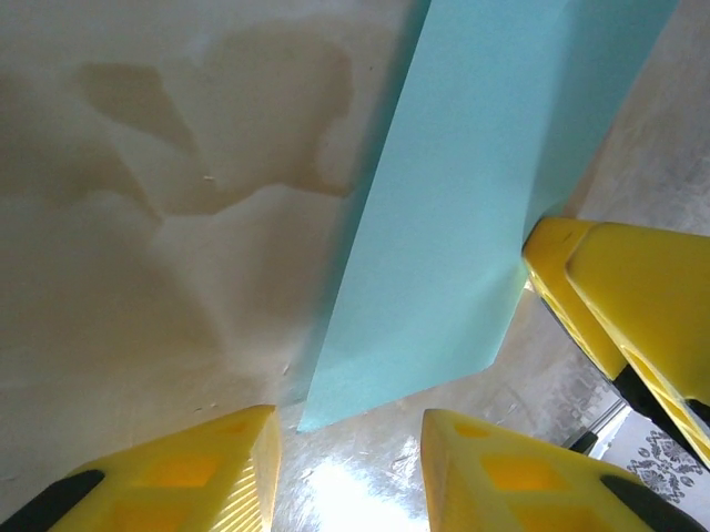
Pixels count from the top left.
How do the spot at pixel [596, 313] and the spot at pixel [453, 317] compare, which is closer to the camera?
spot at pixel [596, 313]

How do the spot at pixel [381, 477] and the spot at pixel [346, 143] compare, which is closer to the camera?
spot at pixel [346, 143]

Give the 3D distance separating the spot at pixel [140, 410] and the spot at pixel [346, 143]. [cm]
5.9

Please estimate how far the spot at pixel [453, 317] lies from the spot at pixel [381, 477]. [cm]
6.8

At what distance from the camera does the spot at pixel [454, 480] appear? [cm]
6.7

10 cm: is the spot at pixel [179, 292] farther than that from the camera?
No.

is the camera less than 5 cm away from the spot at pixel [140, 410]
No.

